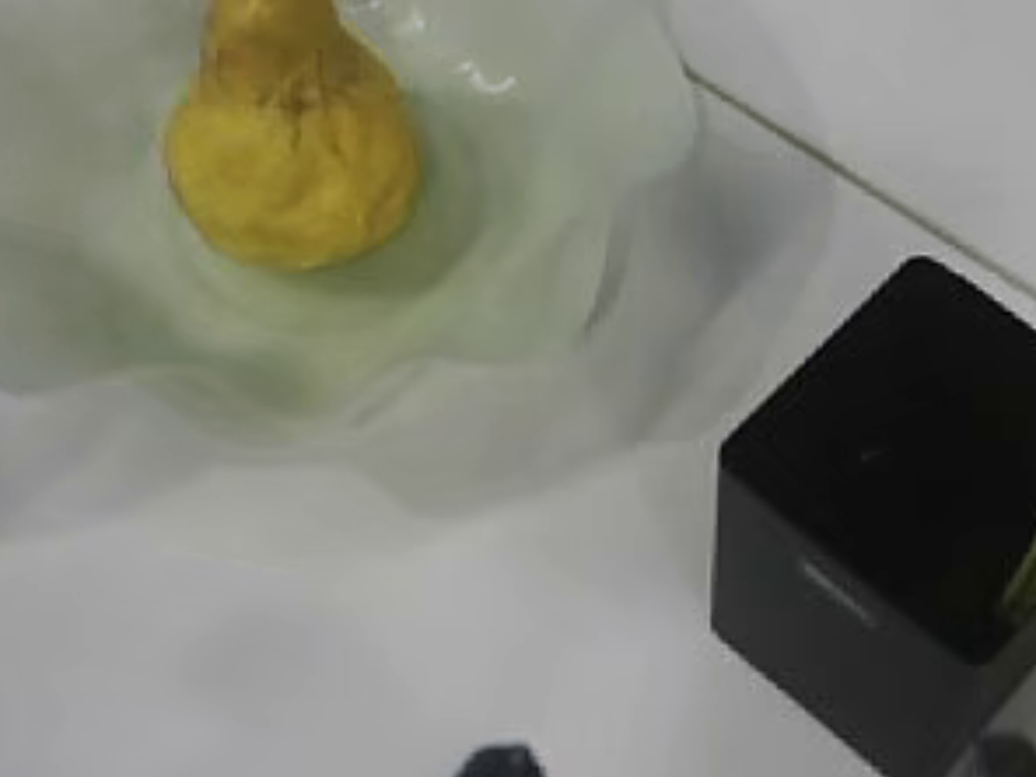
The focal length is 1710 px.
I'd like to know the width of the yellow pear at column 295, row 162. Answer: About 6.5cm, judging by the image.
